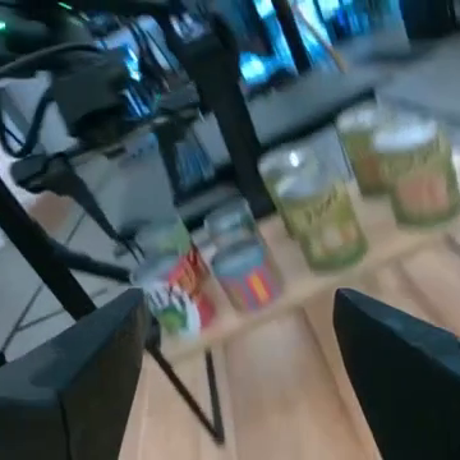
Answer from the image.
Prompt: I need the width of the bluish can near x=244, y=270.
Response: about 5.5 cm

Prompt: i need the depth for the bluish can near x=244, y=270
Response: about 42.7 cm

